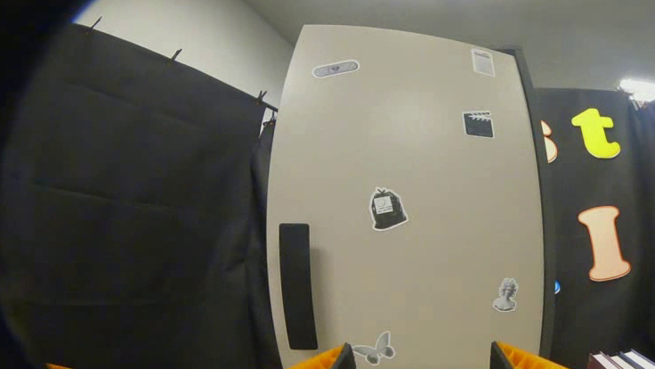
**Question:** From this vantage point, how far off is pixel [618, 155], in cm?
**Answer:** 67.1 cm

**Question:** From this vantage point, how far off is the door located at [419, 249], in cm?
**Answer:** 32.9 cm

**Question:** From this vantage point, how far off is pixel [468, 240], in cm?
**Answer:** 32.7 cm

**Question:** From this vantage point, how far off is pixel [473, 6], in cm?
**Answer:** 159.8 cm

